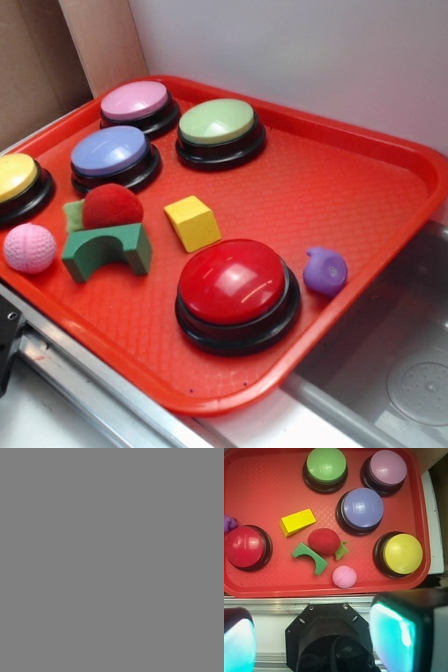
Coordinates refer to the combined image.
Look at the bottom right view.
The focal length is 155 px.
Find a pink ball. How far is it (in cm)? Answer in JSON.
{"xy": [344, 576], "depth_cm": 26.1}
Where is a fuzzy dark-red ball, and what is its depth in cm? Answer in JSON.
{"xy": [324, 541], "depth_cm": 25.5}
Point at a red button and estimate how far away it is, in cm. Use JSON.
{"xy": [246, 547], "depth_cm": 25.5}
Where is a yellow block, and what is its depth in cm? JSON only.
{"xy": [298, 522], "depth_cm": 27.9}
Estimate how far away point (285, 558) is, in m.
0.289
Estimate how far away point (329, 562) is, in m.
0.289
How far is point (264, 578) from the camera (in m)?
0.285
